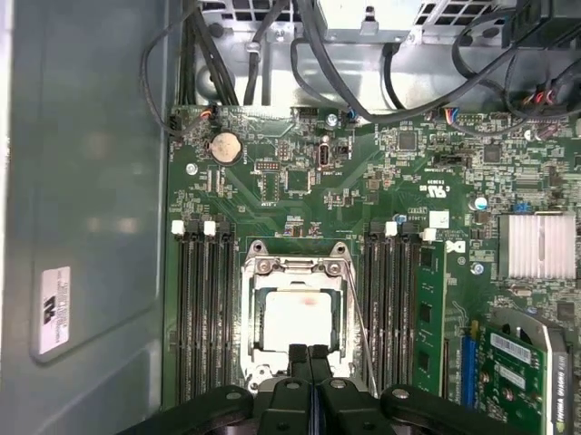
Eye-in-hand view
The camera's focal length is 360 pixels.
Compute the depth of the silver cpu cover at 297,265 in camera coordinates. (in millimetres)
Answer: Close to 237 millimetres.
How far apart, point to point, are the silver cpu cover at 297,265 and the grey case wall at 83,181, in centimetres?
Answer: That's roughly 13.4 centimetres.
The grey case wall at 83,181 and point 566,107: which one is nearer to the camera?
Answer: the grey case wall at 83,181
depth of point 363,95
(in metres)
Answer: Around 0.258 metres.
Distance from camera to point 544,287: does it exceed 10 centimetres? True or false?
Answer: True.
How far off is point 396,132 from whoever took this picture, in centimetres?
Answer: Roughly 24.4 centimetres.
